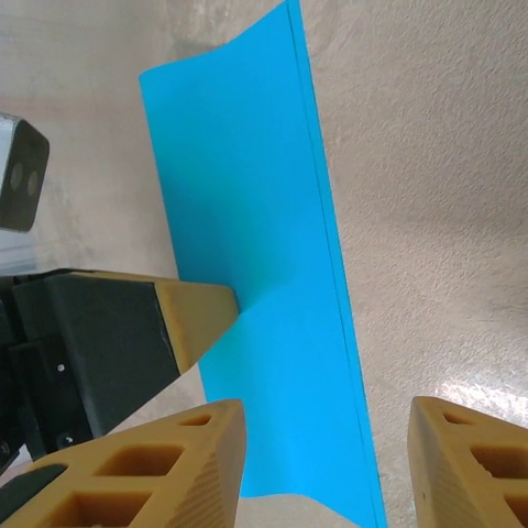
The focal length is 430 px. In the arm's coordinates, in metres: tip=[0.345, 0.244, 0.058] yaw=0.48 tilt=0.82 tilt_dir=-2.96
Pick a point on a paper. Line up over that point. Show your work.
Paper: pixel (233, 114)
Where the gripper would land: (445, 350)
Offset right in the image ~ -0.098 m
Offset up in the image ~ 0.070 m
Image right, in the arm's axes = (cos(yaw), sin(yaw)) = (cos(0.48), sin(0.48)) = (0.887, 0.462)
Image up, in the arm's axes = (-sin(yaw), cos(yaw)) = (-0.462, 0.887)
Move = offset right * image right + offset up * image up = -0.098 * (0.887, 0.462) + 0.070 * (-0.462, 0.887) = (-0.119, 0.017) m
New position = tip + move = (0.345, 0.244) + (-0.119, 0.017) = (0.226, 0.261) m
Distance to move = sqrt((-0.119)**2 + 0.017**2) = 0.120 m
Lined up before the move (within 0.02 m)? 0.120 >= 0.02, so no
